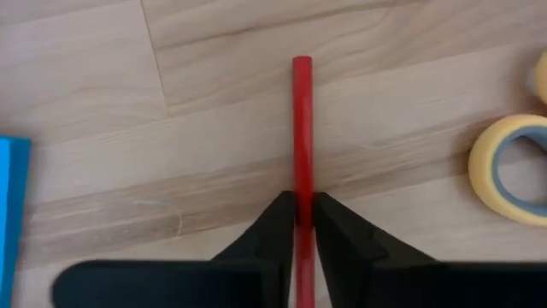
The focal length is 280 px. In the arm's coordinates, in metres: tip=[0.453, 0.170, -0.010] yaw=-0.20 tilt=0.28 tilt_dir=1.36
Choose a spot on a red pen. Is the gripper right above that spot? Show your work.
Red pen: at (301, 128)
Going straight down, the gripper lands at: (301, 202)
Gap right in the image ≈ -0.001 m
Gap up in the image ≈ 0.028 m
Image right, in the arm's axes = (cos(yaw), sin(yaw)) = (cos(-0.20), sin(-0.20)) = (0.980, -0.199)
Image up, in the arm's axes = (-sin(yaw), cos(yaw)) = (0.199, 0.980)
Move = gap right × image right + gap up × image up = -0.001 × (0.980, -0.199) + 0.028 × (0.199, 0.980) = (0.005, 0.028) m
New position = tip + move = (0.453, 0.170) + (0.005, 0.028) = (0.458, 0.198) m
Length of the move = √(0.005² + 0.028²) = 0.028 m
Lined up (within 0.02 m)? 0.028 ≥ 0.02, so no
